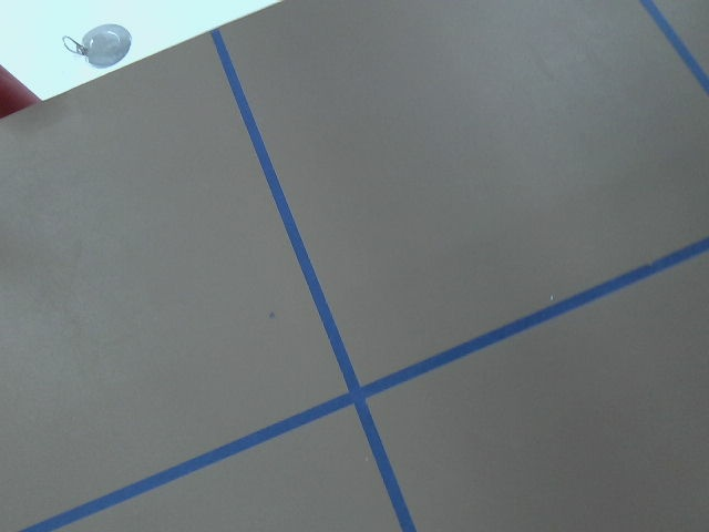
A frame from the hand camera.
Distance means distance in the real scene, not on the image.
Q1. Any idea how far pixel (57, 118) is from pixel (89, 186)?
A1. about 9.0 cm

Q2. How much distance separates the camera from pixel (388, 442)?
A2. about 41.3 cm

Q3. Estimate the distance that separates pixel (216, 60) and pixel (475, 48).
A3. about 26.0 cm

